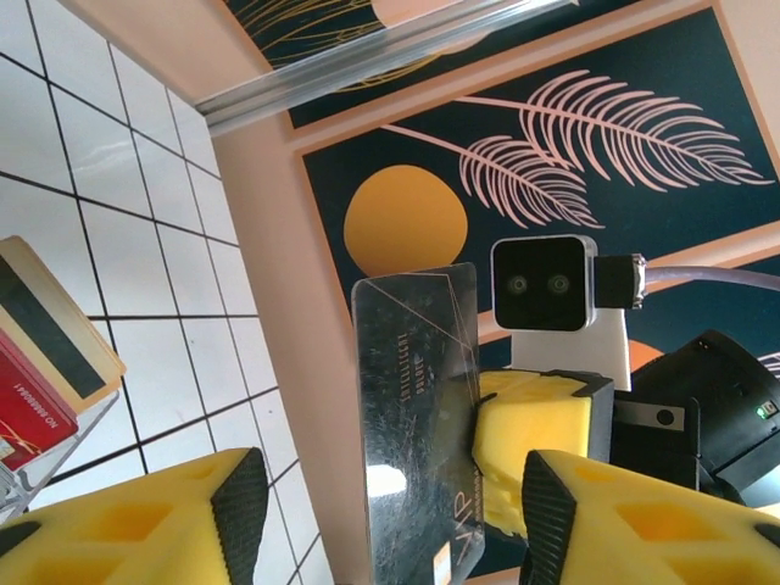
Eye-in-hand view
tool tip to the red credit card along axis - 102 millimeters
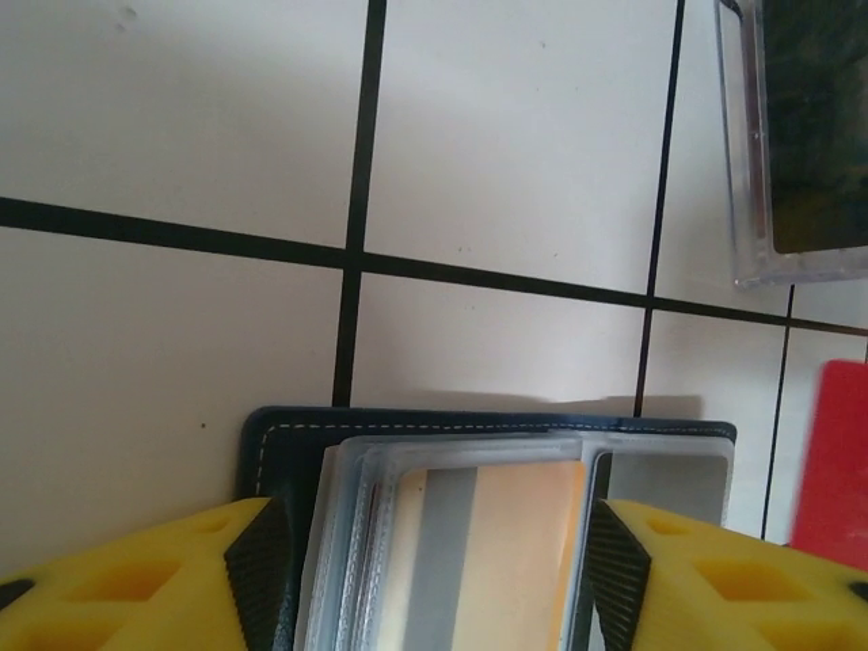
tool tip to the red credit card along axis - 15 millimeters
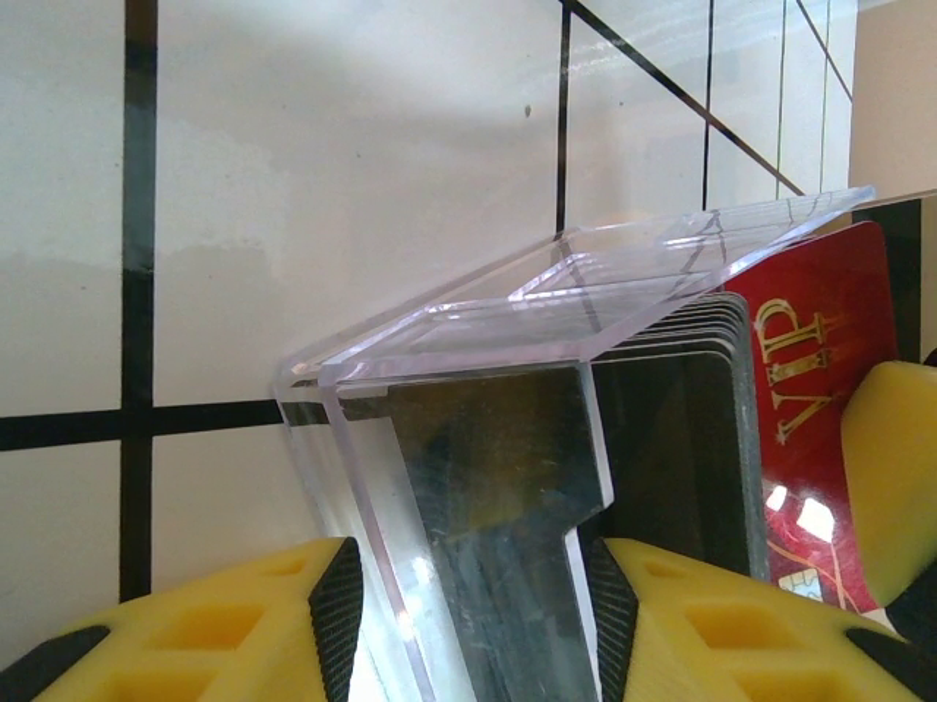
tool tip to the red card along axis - 28 millimeters
